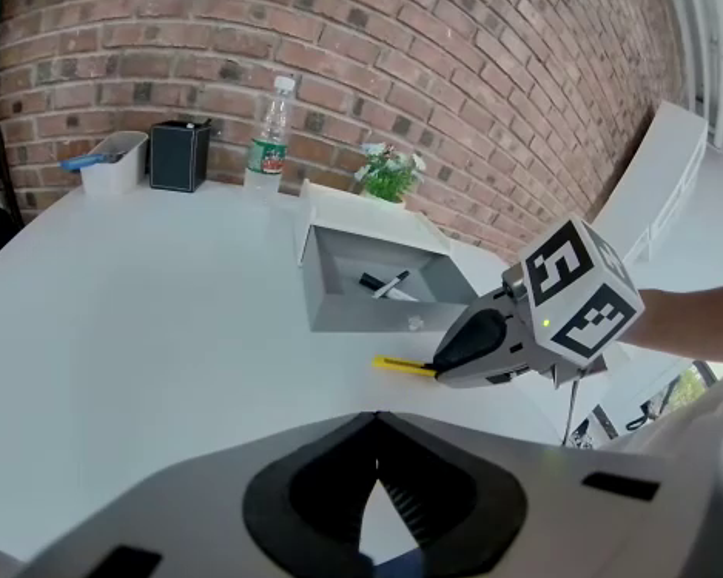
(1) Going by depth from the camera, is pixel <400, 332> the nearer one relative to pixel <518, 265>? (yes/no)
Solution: No.
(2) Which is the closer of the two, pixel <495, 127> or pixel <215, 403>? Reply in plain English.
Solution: Between pixel <495, 127> and pixel <215, 403>, the one more in the foreground is pixel <215, 403>.
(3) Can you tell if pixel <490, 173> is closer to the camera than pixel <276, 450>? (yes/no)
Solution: No.
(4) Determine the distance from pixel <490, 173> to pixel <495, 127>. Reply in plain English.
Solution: The Euclidean distance from pixel <490, 173> to pixel <495, 127> measures 144 millimetres.
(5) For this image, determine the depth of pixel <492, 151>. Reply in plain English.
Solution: Pixel <492, 151> is at a depth of 577 millimetres.
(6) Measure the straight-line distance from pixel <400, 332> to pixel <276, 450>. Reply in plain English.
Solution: The distance of pixel <400, 332> from pixel <276, 450> is about 233 millimetres.
